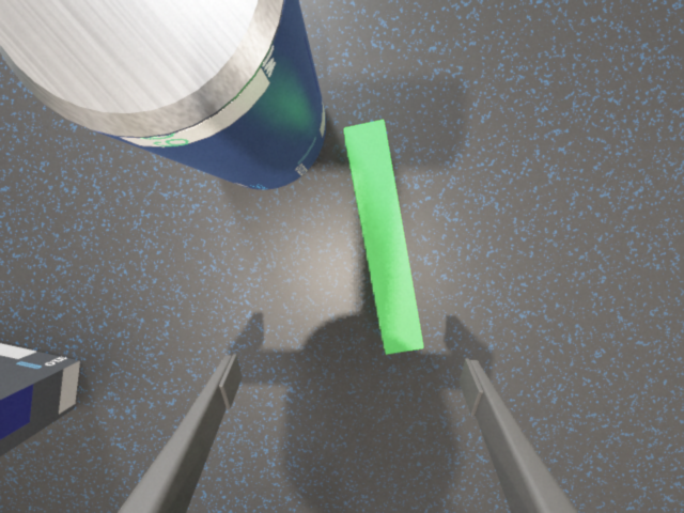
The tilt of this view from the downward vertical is 6°.
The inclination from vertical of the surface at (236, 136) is 0°.
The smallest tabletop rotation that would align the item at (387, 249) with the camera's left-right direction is 79°.
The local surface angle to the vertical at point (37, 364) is 0°.
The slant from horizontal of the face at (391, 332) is 0°.
